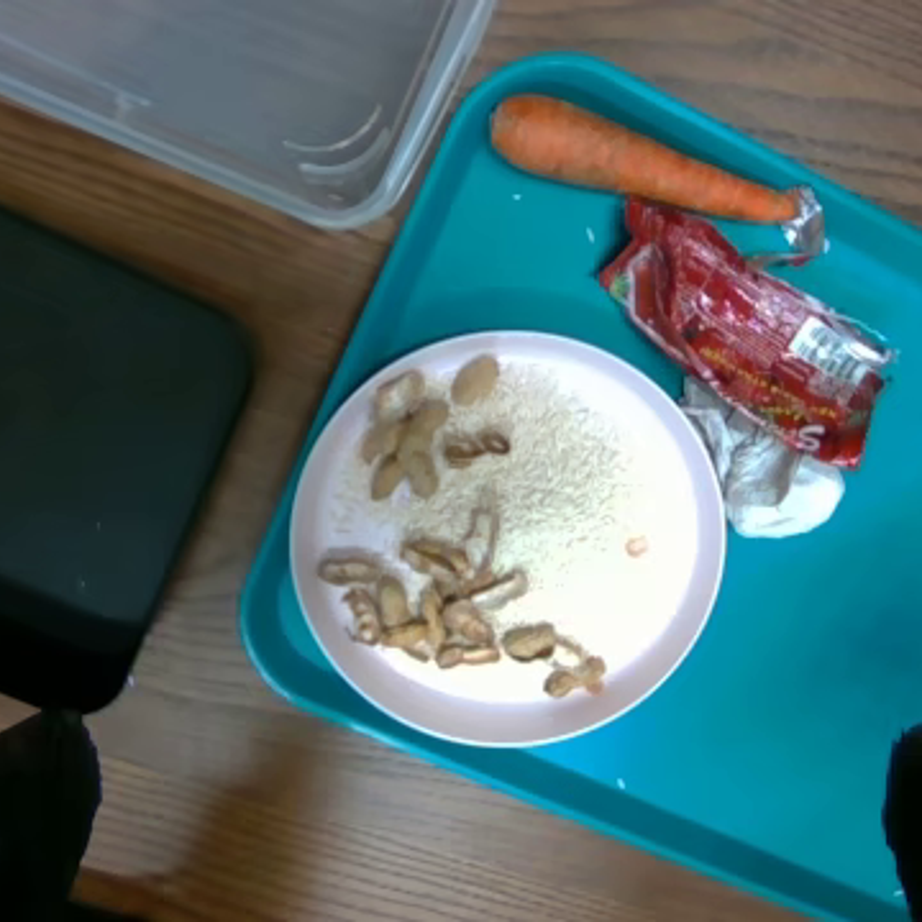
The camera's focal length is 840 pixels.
Q: How far left or right should I steer the arm to line up with the red wrapper at <751, 334>? (Unit: inches) No need to be exact. Use signs: + is right.
A: 4
Q: How far to go forward till I'm level with the red wrapper at <751, 334>? (Unit: inches) No need to be exact.
A: 10
Q: Sideways, where's the teal tray at <892, 618> compared to the fingertips? (Unit: inches) No need to be exact. Count right as positive.
A: 7
Q: Would the gripper have to move left or right to meet the carrot at <557, 139>?
A: right
Q: Tool tip moves 20 in along its heading. Still short of the teal tray at <892, 618> afterwards?
A: no
